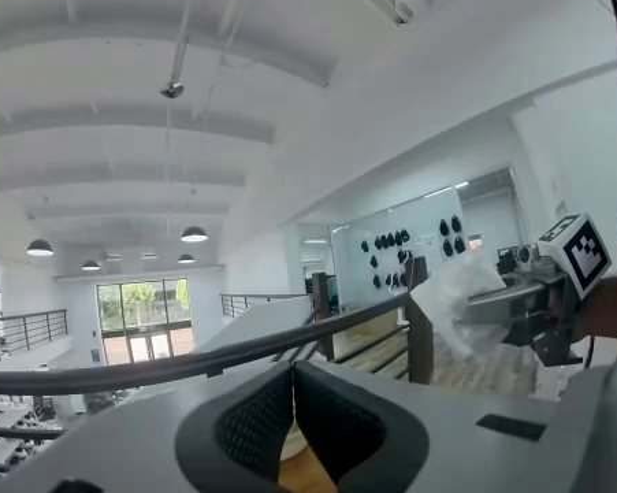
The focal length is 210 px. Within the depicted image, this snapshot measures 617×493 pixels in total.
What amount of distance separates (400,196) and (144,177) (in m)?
4.62

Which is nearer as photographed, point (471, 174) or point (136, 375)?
point (136, 375)

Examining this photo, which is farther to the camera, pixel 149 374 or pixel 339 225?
pixel 339 225

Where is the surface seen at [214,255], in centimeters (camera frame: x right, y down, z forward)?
(-300.6, 26.2, 615.8)

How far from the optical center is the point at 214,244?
20.257 ft

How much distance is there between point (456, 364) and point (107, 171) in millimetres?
6029

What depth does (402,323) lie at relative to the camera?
1328 millimetres

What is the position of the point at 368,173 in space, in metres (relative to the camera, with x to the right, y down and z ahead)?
(0.593, -0.718, 1.962)

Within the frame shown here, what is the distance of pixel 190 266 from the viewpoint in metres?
5.73

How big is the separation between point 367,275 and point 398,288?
71.7 cm

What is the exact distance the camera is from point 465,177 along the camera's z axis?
2.53m

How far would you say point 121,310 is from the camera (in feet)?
15.73

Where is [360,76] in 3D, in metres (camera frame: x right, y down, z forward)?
(0.581, -1.810, 1.859)

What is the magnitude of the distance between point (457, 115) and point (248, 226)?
3.92 meters

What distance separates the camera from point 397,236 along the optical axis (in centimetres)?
360.7

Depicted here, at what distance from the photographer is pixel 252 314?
2.04 m

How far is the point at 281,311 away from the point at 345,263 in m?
2.44

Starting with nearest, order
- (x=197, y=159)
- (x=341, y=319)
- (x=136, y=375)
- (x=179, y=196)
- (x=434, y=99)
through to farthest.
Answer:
(x=136, y=375) → (x=341, y=319) → (x=434, y=99) → (x=197, y=159) → (x=179, y=196)

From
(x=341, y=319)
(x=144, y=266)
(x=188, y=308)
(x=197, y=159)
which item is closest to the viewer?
(x=341, y=319)

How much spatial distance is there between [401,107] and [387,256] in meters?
2.68

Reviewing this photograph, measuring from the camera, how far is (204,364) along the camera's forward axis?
0.58 meters

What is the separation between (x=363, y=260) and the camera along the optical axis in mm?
4206

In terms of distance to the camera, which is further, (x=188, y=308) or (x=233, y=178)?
(x=188, y=308)
